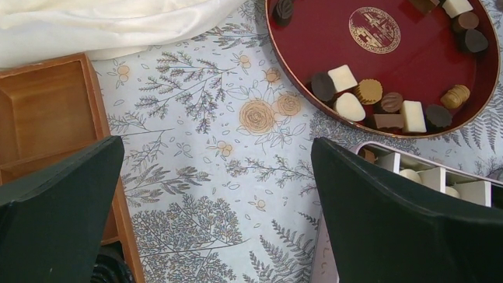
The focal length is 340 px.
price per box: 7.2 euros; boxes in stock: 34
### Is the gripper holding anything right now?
No, it looks empty.

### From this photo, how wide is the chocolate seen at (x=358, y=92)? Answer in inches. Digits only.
1.3

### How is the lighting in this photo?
Fairly even and soft.

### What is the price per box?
The price per box is 7.2 euros.

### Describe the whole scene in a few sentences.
A dark red tray with a gold emblem sits at the upper right of a table covered in a pale floral cloth, holding pieces that look like dark, brown and white chocolates. A brown wooden box is on the left, a cream cloth lies along the top left, and a pale divided box with more pieces is at the lower right. Two black gripper fingers reach in from the left and right edges.

